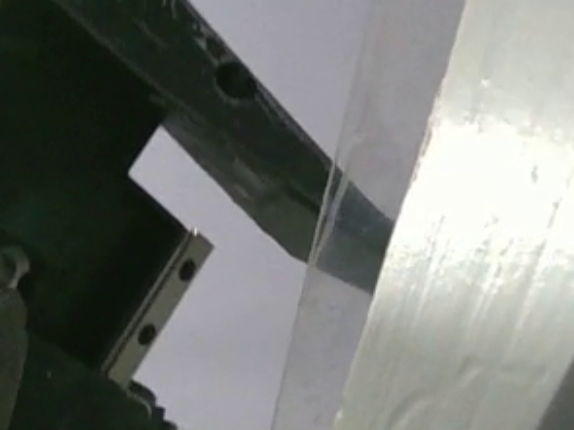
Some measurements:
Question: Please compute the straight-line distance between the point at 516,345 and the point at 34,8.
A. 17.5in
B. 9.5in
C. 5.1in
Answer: C

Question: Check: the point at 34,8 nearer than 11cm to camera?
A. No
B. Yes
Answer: A

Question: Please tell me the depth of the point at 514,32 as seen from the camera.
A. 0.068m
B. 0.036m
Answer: A

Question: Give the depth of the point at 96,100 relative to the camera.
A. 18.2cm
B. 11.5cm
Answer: A

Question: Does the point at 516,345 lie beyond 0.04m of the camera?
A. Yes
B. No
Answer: A

